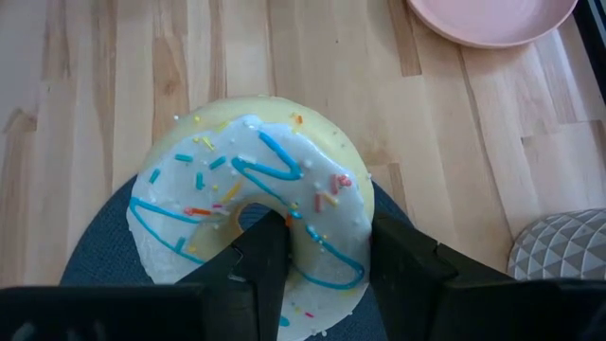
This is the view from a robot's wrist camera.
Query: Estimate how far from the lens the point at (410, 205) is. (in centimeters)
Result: 31.1 cm
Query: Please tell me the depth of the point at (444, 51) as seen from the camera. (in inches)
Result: 13.6 in
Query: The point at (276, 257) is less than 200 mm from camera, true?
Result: Yes
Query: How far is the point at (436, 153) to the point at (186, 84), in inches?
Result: 11.2 in
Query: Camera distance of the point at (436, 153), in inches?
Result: 12.6 in
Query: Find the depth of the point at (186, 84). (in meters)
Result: 0.350 m
